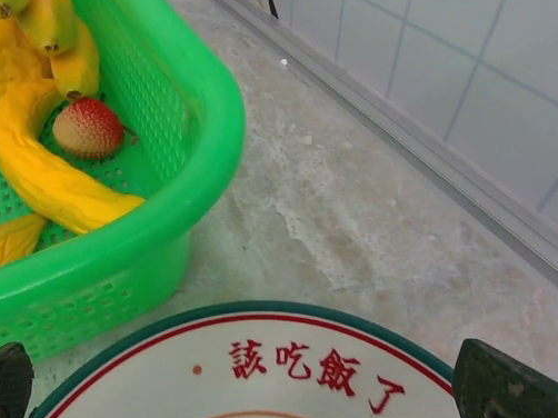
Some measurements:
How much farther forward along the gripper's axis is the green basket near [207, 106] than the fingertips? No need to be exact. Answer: 8 centimetres
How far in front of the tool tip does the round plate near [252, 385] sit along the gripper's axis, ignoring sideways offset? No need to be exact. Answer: 5 centimetres
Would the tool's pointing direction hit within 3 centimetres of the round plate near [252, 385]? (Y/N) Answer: N
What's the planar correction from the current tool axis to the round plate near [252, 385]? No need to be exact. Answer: right: 1 centimetre / down: 7 centimetres
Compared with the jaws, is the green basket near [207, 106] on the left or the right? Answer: left
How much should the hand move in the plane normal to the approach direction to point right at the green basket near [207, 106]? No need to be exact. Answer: left: 1 centimetre and up: 4 centimetres
